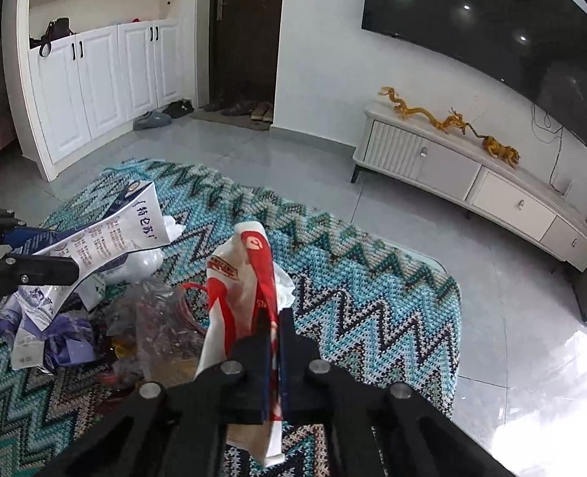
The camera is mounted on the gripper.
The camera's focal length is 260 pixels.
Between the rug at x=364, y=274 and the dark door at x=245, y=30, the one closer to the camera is the rug.
